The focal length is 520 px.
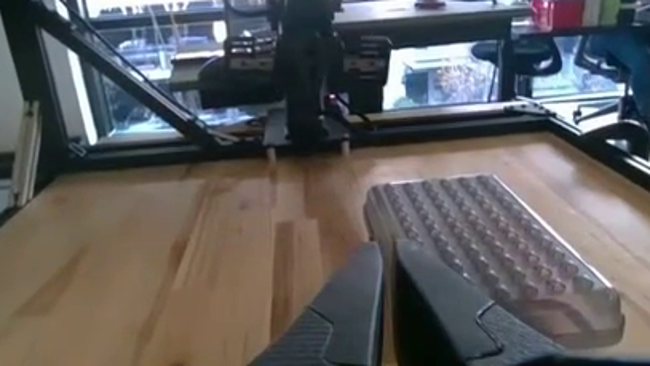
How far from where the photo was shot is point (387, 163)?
0.682m

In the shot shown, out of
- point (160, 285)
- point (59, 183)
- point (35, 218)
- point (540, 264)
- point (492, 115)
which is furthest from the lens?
point (492, 115)

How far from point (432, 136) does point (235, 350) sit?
0.490m

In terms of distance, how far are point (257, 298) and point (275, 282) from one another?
26mm

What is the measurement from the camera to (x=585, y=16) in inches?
96.96

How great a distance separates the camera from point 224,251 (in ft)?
1.631

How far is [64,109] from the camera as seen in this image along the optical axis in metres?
0.736

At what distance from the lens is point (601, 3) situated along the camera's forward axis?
7.934ft

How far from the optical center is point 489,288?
301 mm

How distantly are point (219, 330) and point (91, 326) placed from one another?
10.2 cm

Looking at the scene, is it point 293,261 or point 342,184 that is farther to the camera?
point 342,184

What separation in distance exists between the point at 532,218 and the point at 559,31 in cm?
247.5

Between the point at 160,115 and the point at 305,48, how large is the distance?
0.266 m

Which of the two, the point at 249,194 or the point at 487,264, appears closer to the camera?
the point at 487,264

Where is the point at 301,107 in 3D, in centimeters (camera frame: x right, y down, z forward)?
(-3.3, -10.6, 73.1)

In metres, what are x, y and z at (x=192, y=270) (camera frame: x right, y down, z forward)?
(-0.119, 0.079, 0.469)

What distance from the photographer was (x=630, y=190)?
1.841 ft

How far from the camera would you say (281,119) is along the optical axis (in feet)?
2.707

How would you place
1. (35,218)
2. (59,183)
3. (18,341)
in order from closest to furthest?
1. (18,341)
2. (35,218)
3. (59,183)

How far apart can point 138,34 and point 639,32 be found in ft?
9.351

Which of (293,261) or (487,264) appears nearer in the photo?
(487,264)

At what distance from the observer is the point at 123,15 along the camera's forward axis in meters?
3.122

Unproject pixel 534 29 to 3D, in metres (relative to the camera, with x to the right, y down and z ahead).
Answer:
(1.070, -0.784, 2.616)
